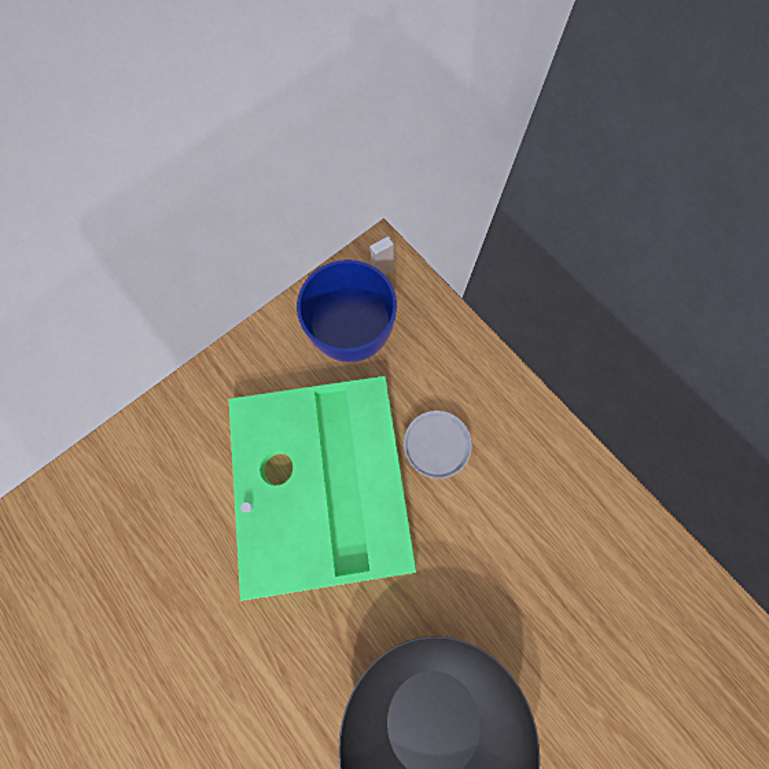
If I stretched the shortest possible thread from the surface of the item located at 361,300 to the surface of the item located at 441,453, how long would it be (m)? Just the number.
0.079
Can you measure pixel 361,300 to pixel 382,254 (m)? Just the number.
0.057
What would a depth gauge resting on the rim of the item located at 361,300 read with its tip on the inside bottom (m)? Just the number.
0.044
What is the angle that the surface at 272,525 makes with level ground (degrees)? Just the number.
0
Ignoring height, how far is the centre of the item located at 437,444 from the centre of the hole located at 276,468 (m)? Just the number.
0.158
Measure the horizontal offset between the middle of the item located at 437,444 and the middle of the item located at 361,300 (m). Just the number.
0.160
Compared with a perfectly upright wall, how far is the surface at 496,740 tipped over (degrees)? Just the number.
56
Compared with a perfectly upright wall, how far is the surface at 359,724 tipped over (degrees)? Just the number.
47
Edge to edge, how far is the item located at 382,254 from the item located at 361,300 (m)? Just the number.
0.010
